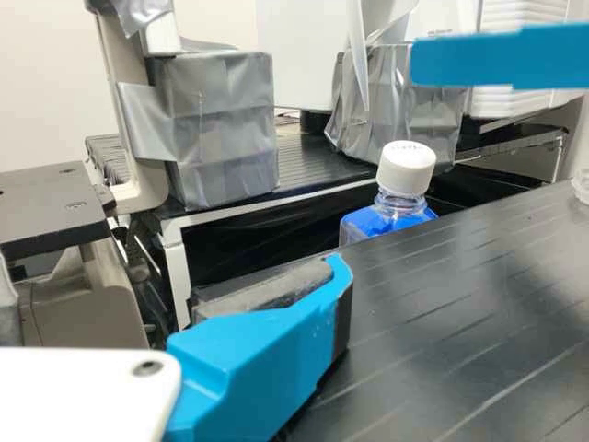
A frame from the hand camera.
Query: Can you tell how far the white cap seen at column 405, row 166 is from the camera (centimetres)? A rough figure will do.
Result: About 27cm
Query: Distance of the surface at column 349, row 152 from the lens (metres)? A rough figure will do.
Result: About 0.44m
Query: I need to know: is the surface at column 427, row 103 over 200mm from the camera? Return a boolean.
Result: True
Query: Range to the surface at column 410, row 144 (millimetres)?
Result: About 299mm
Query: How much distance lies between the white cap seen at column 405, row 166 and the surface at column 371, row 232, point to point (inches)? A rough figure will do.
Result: About 2in
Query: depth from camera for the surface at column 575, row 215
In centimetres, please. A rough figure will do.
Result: About 28cm
